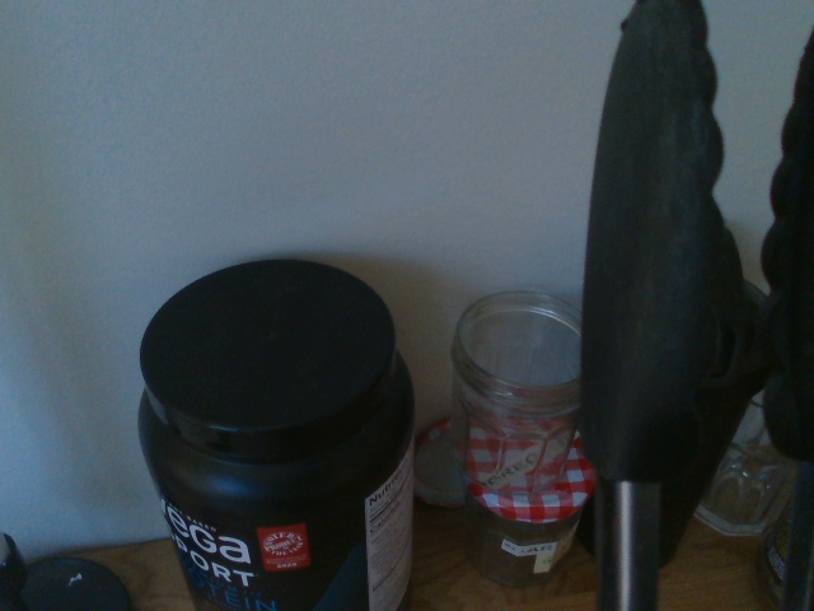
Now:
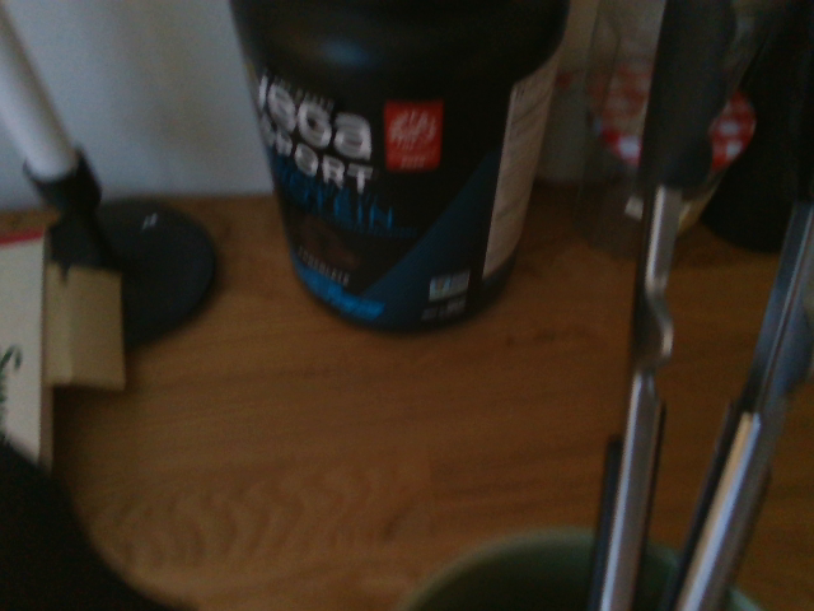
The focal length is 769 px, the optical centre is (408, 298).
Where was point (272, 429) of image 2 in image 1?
out of view
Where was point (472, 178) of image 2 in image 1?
[343, 566]
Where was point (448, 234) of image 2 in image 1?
[330, 606]
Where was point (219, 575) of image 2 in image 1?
out of view
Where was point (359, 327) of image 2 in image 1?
out of view
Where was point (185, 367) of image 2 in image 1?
out of view
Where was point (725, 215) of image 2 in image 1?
[597, 541]
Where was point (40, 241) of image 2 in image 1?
out of view
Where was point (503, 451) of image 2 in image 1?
out of view
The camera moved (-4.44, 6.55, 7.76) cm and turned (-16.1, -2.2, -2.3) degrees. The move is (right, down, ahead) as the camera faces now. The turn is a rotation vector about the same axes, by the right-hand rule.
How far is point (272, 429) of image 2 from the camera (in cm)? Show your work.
Same point in image 1: out of view, so can't triangulate
Depth by eye ≈ 38.1 cm
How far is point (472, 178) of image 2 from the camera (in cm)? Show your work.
Same point in image 1: (343, 566)
Lens distortion: small
With the camera's turn undone = (343, 566) rotated by (16.1, 2.2, 2.3) degrees = (370, 337)
Shift in y = 337 - 178 = 159 px
Pixels from centre = 337 - 298 = 39 px
Depth = (focal length * move down - pixels from centre * move ahead) / shift = (769 * 6.55 - 39 * 7.76) / 159 = (5036.95 - 302.64) / 159 = 4734.31 / 159 = 29.8 cm
